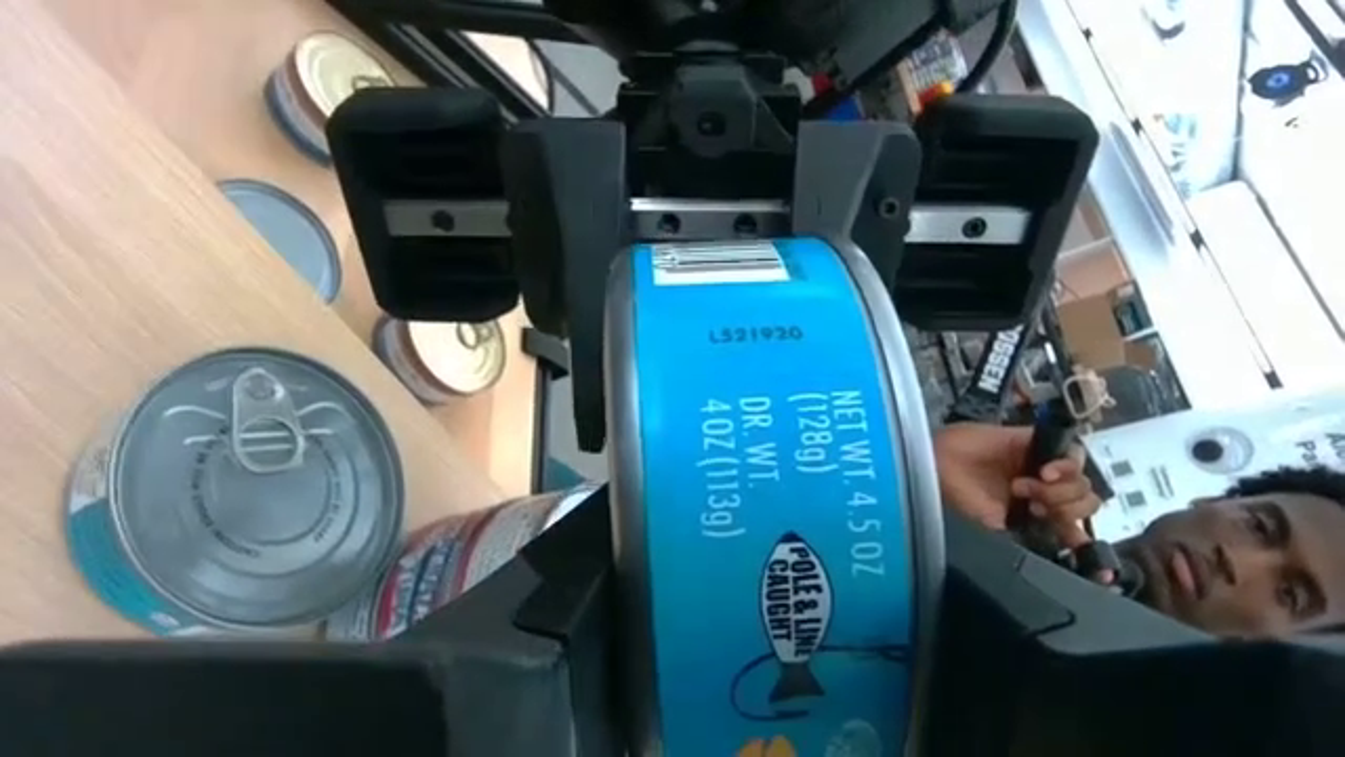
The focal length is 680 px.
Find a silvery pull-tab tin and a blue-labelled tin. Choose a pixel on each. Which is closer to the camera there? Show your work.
Silvery pull-tab tin: pixel (236, 503), depth ≈ 19.6 cm
Blue-labelled tin: pixel (778, 518), depth ≈ 6.9 cm
Depths: 6.9 < 19.6
Closer: blue-labelled tin
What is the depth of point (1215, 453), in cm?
266.0
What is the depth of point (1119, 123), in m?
3.791
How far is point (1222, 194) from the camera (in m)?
3.497
